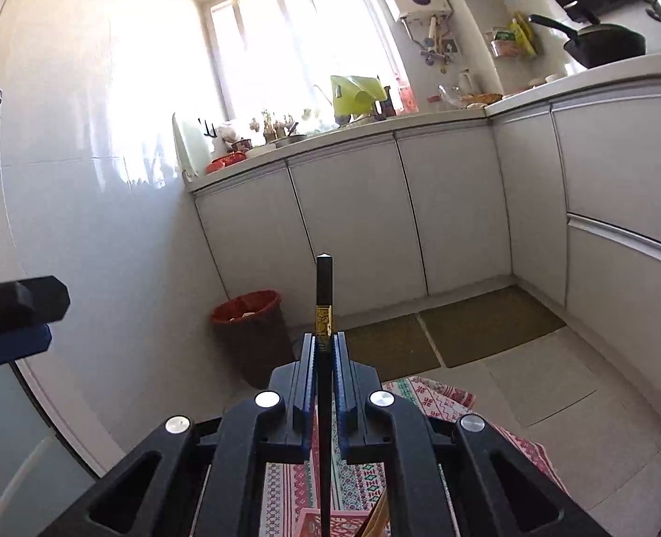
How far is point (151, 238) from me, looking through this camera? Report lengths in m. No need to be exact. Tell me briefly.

From the viewpoint of this photo, point (151, 238) is 0.73 m away.

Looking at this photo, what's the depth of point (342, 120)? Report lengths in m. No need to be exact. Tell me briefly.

The camera is separated from point (342, 120) by 1.46 m.

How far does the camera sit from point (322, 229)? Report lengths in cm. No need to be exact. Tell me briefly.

From the viewpoint of this photo, point (322, 229) is 106 cm away.

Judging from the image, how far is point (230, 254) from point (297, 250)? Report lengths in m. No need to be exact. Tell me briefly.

Taking depth into account, point (230, 254) and point (297, 250) are 0.27 m apart.

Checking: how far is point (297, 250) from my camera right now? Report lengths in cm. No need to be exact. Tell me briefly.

Point (297, 250) appears at a camera distance of 109 cm.

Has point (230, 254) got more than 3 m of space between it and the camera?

No

